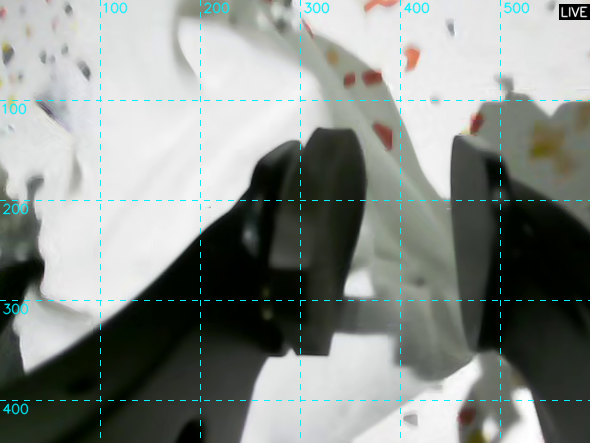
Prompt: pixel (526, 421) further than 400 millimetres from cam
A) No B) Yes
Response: A

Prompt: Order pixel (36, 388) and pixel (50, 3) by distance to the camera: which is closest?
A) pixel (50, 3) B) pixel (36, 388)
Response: B

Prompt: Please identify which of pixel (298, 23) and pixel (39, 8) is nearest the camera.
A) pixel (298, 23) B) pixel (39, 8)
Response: A

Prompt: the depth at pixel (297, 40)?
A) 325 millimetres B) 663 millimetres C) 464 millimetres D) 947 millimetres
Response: A

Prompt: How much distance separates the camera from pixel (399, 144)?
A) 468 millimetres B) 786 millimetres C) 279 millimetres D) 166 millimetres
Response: C

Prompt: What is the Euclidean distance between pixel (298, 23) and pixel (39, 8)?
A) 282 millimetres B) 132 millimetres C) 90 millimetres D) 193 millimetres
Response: A

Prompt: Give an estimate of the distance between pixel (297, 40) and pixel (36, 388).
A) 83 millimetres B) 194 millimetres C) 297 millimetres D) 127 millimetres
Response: C

